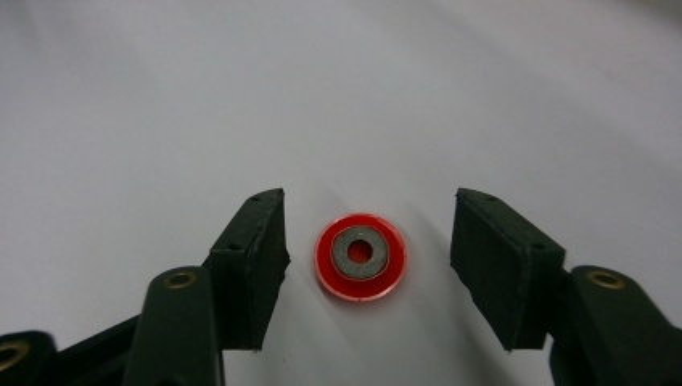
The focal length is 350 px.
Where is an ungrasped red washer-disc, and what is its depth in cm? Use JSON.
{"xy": [361, 256], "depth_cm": 11.3}
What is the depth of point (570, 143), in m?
0.131
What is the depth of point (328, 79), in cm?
15.8
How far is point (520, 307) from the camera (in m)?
0.068
